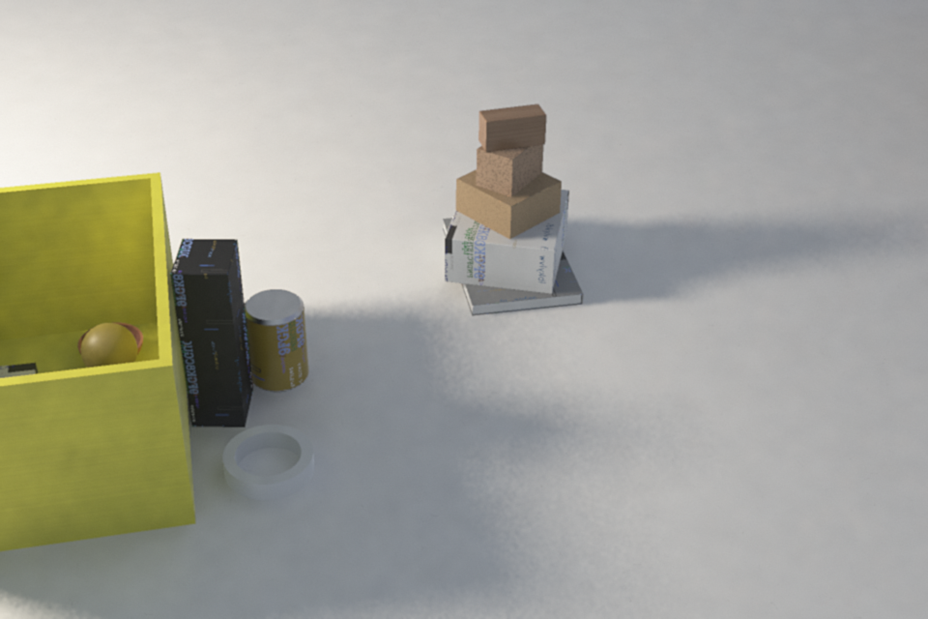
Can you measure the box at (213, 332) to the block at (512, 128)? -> 0.49 m
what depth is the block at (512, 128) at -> 1.73 m
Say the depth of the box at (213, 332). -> 1.50 m
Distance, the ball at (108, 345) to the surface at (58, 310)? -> 0.17 m
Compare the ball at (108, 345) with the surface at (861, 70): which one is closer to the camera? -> the ball at (108, 345)
